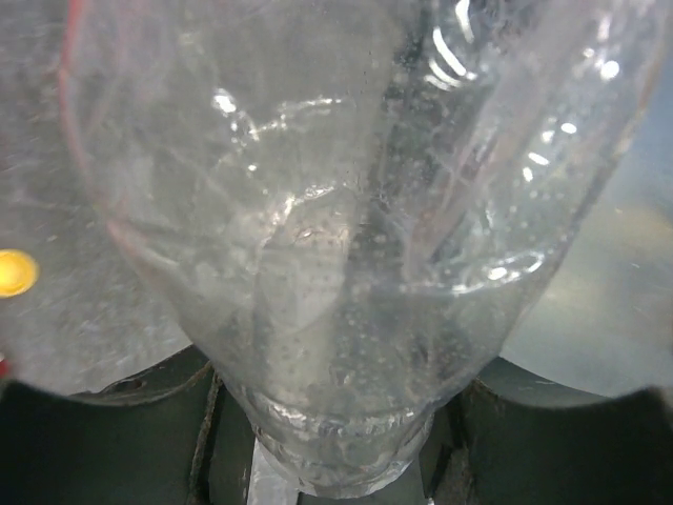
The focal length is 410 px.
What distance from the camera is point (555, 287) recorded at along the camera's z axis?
1.385 ft

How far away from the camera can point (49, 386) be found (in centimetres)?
28.0

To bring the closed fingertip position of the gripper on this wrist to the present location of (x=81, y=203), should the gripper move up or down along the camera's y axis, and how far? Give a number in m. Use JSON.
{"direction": "up", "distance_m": 0.056}

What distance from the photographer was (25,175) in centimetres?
28.7

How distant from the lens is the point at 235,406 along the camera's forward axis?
0.326ft

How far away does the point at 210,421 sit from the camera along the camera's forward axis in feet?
0.274

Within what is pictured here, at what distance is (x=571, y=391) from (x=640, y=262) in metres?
0.496

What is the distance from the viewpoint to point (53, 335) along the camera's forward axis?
0.283 metres

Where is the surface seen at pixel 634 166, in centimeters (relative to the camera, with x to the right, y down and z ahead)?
(33.9, -10.1, 47.4)

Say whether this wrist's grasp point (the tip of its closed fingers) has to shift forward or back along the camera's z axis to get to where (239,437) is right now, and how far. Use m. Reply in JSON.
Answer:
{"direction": "back", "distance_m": 0.044}

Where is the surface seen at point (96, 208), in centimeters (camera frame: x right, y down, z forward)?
(-18.0, -3.3, 29.8)

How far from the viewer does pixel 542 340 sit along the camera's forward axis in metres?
0.411

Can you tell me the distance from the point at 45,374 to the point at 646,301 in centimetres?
57.9

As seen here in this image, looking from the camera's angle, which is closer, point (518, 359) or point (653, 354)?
point (518, 359)

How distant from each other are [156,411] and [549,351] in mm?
432

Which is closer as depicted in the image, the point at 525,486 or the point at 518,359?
the point at 525,486

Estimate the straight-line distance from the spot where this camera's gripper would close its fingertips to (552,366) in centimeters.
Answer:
35.2

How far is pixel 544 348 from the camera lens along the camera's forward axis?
41.1 cm

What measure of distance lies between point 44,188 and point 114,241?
5.9 centimetres

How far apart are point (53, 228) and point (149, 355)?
11.3 cm

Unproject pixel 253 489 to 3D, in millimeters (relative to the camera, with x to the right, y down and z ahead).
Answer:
(-69, 183, 316)

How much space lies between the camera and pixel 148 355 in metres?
0.301

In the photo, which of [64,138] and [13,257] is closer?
[13,257]

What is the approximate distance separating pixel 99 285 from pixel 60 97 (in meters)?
0.141

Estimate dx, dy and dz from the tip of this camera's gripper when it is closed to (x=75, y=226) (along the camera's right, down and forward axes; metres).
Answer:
(-0.191, -0.039, 0.145)

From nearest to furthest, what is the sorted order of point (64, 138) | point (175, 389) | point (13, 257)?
point (175, 389) → point (13, 257) → point (64, 138)

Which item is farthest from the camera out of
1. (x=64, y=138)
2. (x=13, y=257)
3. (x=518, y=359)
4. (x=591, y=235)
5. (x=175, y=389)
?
(x=591, y=235)
